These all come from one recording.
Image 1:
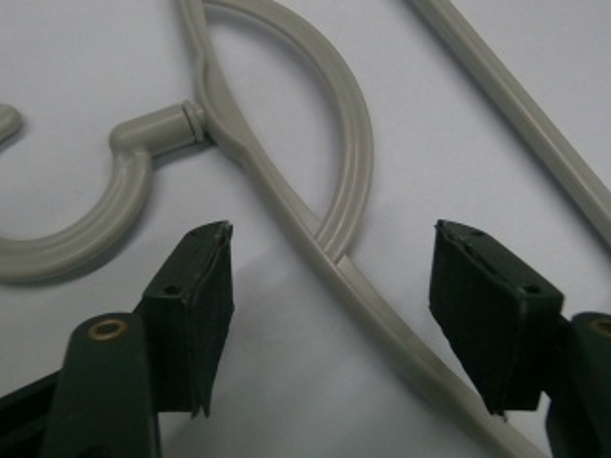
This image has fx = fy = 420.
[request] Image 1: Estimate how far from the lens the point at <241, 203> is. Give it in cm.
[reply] 13.0
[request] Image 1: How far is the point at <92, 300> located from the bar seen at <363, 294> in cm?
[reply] 7.6
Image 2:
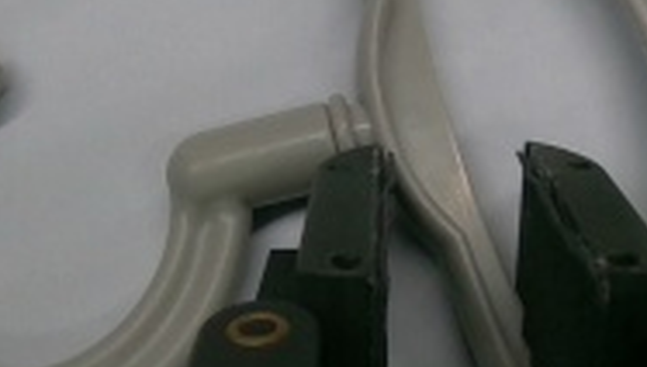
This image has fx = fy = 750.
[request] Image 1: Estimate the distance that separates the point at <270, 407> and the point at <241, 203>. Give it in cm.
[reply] 6.0
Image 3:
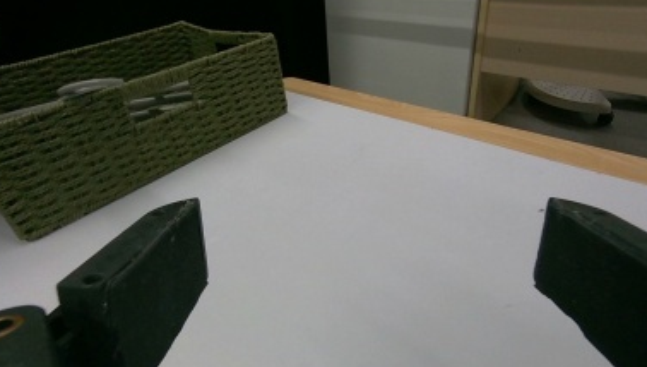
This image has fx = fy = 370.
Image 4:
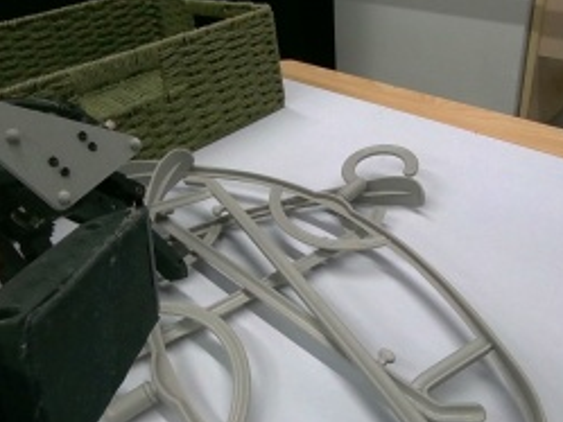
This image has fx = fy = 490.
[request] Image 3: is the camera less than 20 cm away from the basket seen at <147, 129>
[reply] no
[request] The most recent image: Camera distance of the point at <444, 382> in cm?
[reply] 26.7
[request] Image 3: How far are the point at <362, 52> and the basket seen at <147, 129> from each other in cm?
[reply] 141.7
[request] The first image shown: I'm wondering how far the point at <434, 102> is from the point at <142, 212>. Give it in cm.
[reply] 10.9
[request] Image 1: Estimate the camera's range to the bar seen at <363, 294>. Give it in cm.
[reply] 11.7
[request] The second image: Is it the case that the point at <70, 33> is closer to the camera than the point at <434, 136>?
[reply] no
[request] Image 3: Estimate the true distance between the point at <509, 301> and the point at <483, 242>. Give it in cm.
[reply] 6.2
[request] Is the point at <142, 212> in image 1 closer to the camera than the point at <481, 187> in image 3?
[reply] yes
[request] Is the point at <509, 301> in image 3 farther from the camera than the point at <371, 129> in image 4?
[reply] no
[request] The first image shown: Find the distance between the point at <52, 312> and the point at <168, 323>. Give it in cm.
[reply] 6.6
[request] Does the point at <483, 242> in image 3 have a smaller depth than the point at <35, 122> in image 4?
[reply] no
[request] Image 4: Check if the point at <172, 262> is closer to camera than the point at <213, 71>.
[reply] yes
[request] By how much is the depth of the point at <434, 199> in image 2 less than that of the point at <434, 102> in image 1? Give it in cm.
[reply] 5.7
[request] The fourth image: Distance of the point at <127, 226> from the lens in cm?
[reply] 8.6
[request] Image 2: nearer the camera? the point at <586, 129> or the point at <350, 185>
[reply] point at <350, 185>
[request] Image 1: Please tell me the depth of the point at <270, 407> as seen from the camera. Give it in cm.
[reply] 10.7
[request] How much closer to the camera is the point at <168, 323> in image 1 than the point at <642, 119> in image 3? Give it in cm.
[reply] 151.6
